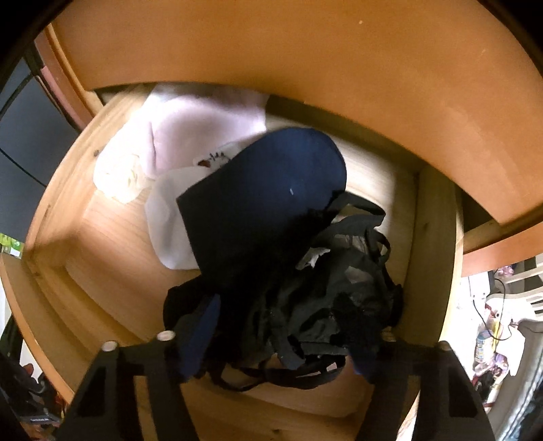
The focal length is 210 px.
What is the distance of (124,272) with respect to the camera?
153 mm

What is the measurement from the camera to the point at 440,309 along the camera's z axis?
4.13 inches

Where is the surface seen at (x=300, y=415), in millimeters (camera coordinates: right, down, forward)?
(21, 146, 126)

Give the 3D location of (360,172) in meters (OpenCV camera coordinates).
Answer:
(0.087, -0.068, 0.192)

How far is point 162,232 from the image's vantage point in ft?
0.482

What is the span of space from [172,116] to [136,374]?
7.79 inches

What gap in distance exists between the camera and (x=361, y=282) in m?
0.158

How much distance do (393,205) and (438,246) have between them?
69mm

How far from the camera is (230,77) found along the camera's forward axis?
0.081m

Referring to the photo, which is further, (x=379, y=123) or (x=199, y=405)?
(x=199, y=405)

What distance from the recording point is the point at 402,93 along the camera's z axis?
0.187 ft

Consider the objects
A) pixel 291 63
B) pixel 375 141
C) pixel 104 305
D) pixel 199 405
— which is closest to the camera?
pixel 291 63

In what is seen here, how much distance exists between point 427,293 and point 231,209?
0.517ft

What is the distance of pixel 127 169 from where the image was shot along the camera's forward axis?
160mm

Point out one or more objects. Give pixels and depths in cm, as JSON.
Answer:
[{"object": "navy garment", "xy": [265, 204], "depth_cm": 13.9}]

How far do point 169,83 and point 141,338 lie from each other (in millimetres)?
255

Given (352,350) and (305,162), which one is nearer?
(352,350)

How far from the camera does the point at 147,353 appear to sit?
60mm
